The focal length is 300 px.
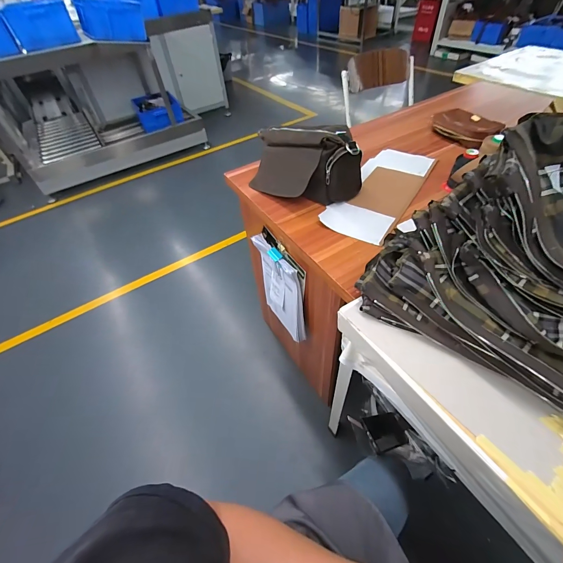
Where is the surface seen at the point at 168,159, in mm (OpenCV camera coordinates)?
(-954, -1031, 2496)

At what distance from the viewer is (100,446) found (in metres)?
1.721

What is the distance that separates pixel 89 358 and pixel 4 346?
0.402m

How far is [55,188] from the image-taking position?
2.100 m

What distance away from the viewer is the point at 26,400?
151.3 cm

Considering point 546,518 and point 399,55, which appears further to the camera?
point 399,55

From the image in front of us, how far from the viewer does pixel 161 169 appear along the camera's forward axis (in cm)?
252.1

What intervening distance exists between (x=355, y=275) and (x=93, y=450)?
192.4 cm

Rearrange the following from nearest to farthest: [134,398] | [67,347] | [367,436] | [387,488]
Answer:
[387,488], [367,436], [67,347], [134,398]

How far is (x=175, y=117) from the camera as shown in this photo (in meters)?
2.186

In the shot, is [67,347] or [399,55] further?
[67,347]

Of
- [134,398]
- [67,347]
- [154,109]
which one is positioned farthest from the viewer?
[154,109]

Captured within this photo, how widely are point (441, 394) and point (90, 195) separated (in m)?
2.698

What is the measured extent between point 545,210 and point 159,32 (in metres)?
2.717

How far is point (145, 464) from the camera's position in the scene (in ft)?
5.919

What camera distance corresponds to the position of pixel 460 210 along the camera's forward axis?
433 millimetres

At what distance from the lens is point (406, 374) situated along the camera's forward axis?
1.472 feet

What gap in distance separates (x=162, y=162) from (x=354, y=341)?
2504mm

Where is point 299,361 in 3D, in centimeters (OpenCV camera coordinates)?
(7.0, 32.0, 117.9)

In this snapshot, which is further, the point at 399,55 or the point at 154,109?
the point at 154,109

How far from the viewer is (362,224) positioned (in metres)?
0.676

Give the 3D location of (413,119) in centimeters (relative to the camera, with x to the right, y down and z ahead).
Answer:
(46.6, -57.4, 104.5)

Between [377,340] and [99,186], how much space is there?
8.389ft
